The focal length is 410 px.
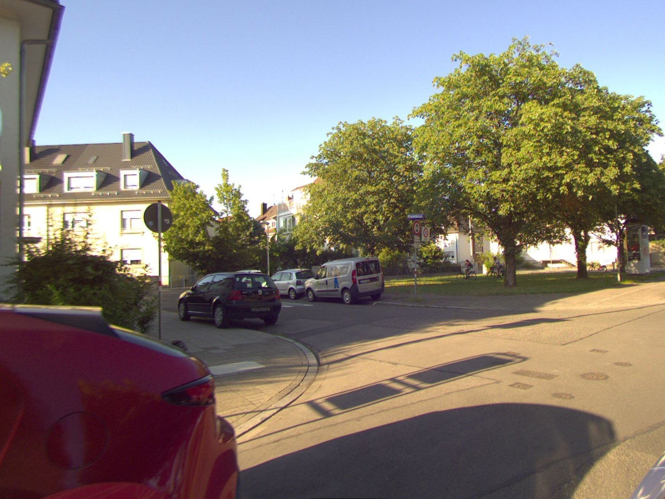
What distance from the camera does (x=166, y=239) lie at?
3185cm

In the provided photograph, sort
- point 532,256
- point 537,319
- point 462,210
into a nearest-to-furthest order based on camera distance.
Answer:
point 537,319
point 462,210
point 532,256

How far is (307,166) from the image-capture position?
26.6 m

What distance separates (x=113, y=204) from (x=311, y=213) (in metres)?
18.8

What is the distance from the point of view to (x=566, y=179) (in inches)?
627

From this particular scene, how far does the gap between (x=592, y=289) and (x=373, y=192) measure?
41.1ft

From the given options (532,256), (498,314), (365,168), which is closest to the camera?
(498,314)

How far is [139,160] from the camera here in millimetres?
38672

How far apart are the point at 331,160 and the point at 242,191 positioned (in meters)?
12.5

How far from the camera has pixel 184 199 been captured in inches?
1249

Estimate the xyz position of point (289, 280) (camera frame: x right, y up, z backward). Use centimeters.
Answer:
(-218, -157, -2151)

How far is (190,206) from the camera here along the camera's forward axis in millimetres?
31316

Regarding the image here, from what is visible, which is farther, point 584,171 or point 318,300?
point 318,300

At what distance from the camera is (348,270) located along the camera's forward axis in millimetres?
17114

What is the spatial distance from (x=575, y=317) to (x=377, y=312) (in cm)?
500

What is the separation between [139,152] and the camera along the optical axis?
39.5m

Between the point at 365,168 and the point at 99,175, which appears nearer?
the point at 365,168

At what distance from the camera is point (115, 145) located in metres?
40.7

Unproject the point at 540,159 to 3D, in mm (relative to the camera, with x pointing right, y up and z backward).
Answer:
(7791, 3254, -15170)

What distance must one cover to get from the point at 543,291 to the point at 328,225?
1191 cm

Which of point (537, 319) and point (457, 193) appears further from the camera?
point (457, 193)

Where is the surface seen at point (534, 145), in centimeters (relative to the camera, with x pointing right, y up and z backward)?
(779, 384, -1558)

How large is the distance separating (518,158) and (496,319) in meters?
10.7
